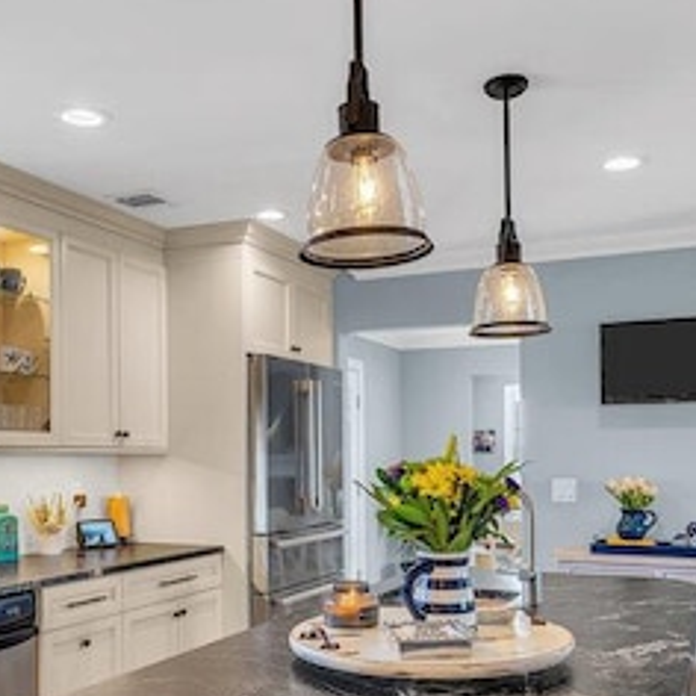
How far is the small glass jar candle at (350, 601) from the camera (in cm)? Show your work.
Edge pixels: (323, 606), (379, 606)
Real size: about 13.1 cm
Size in the image = 379 - 323 = 56 px
Focal length: about 920 px
Depth = focal length * real size / size in the image = 920 * 13.1 / 56 = 215.2 cm
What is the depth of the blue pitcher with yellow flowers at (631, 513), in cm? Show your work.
Edge pixels: (631, 476), (631, 542)
Real size: about 33.3 cm
Size in the image = 542 - 476 = 66 px
Depth = focal length * real size / size in the image = 920 * 33.3 / 66 = 464.2 cm
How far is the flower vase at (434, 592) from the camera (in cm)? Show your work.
Edge pixels: (401, 588), (475, 588)
Real size: about 15.8 cm
Size in the image = 475 - 401 = 74 px
Depth = focal length * real size / size in the image = 920 * 15.8 / 74 = 196.4 cm
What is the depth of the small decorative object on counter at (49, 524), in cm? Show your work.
Edge pixels: (50, 493), (50, 555)
Real size: about 26.9 cm
Size in the image = 555 - 493 = 62 px
Depth = focal length * real size / size in the image = 920 * 26.9 / 62 = 399.2 cm
